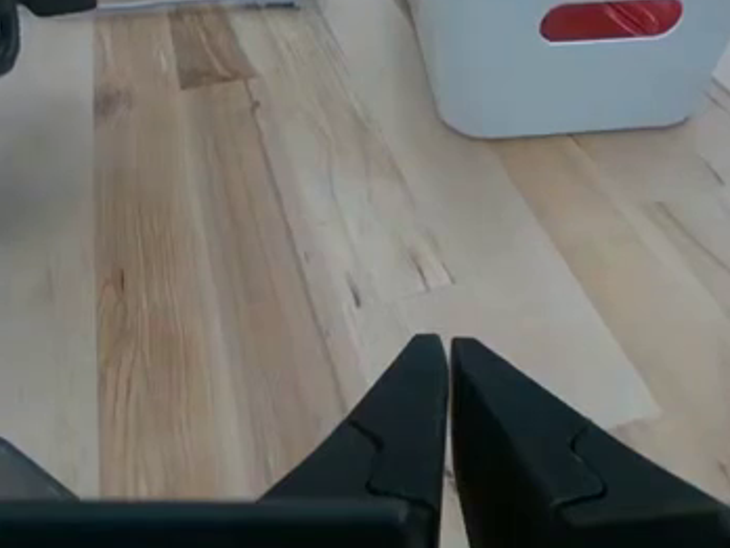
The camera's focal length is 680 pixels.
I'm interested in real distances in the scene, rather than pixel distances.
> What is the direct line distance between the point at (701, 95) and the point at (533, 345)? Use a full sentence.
Between the point at (701, 95) and the point at (533, 345), the distance is 15.5 centimetres.
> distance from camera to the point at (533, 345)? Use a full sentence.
Seen from the camera, the point at (533, 345) lies at a depth of 23.8 centimetres.
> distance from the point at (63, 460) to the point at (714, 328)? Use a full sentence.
Taking depth into account, the point at (63, 460) and the point at (714, 328) are 22.2 centimetres apart.
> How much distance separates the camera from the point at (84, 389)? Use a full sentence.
The point at (84, 389) is at a depth of 23.4 centimetres.
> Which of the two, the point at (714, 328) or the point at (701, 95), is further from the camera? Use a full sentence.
Comparing the point at (714, 328) with the point at (701, 95), the object at greater depth is the point at (701, 95).
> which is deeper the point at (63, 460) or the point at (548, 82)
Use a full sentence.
Looking at the point at (63, 460) and the point at (548, 82), the one further back is the point at (548, 82).
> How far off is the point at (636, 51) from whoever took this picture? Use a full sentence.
In camera coordinates, the point at (636, 51) has a depth of 27.8 centimetres.
